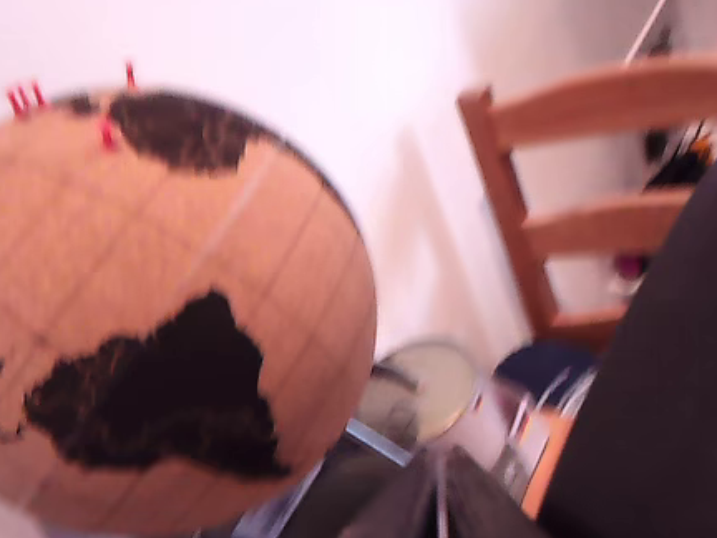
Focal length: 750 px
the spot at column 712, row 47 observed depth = 133.8 cm
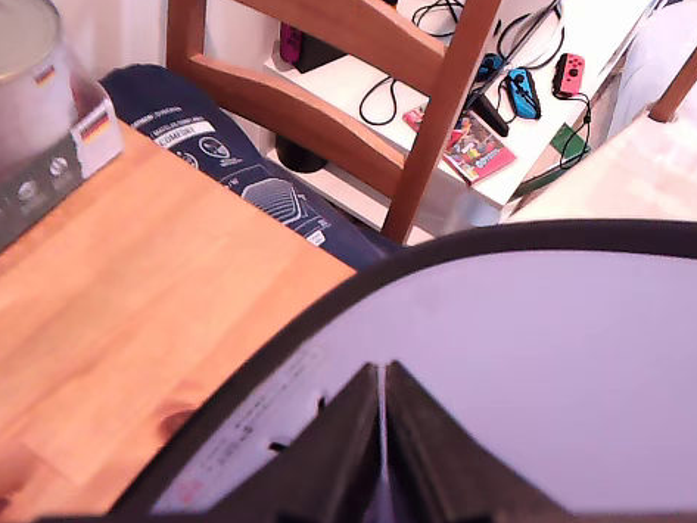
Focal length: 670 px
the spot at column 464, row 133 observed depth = 104.3 cm
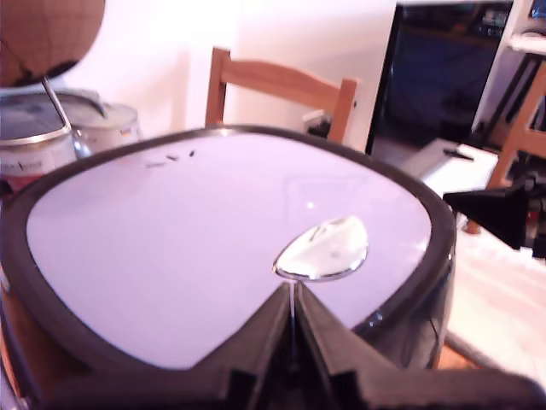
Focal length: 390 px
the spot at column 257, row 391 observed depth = 7.4 cm
